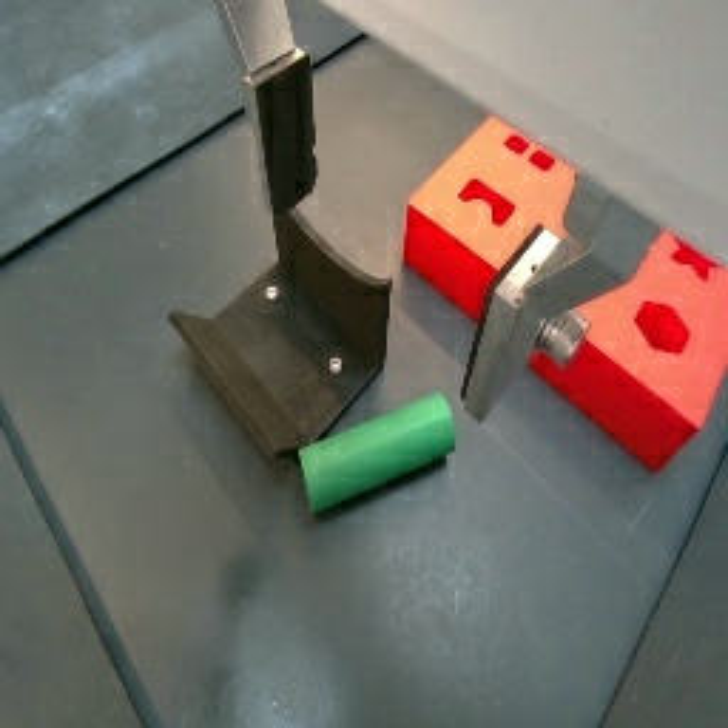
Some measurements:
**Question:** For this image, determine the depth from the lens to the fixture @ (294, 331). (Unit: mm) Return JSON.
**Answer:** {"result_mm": 349}

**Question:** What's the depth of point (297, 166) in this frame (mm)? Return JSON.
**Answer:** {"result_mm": 165}

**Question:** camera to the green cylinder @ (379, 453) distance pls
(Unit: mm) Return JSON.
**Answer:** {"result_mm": 280}

